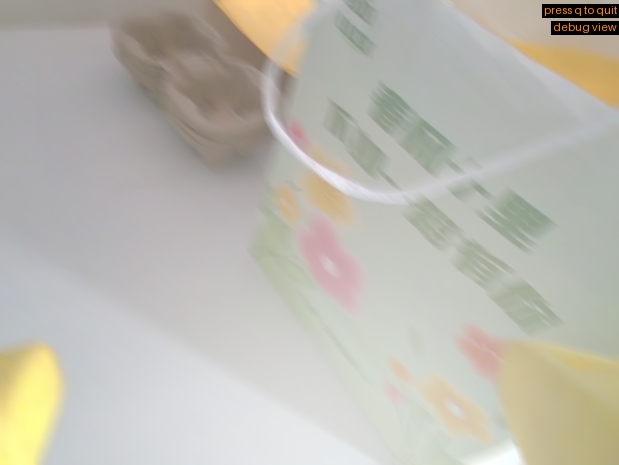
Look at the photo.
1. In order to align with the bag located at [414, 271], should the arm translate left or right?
Right.
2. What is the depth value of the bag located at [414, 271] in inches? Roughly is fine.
8 inches.
